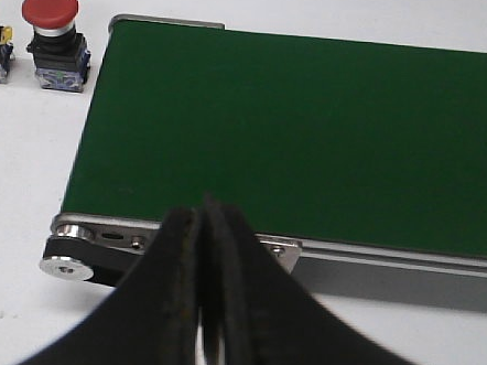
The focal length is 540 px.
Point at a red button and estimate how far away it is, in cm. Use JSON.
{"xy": [50, 9], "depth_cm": 37.0}
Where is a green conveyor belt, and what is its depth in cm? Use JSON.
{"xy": [394, 147], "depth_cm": 31.9}
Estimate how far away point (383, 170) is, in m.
0.309
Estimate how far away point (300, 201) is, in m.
0.295
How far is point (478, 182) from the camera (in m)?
0.306
